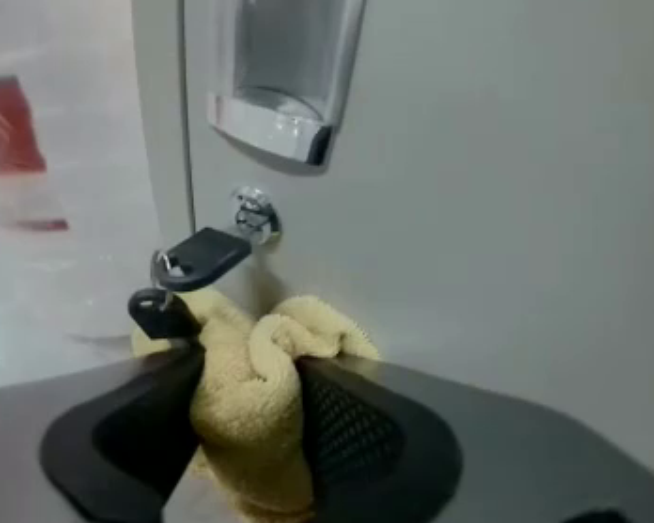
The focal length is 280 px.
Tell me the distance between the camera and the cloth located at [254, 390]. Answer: Close to 83 millimeters.
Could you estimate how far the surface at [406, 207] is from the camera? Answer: I'd estimate 58 millimeters.
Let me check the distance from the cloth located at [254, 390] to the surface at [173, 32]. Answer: My estimate is 112 millimeters.
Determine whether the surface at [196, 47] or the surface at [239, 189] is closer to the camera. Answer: That's the surface at [196, 47].
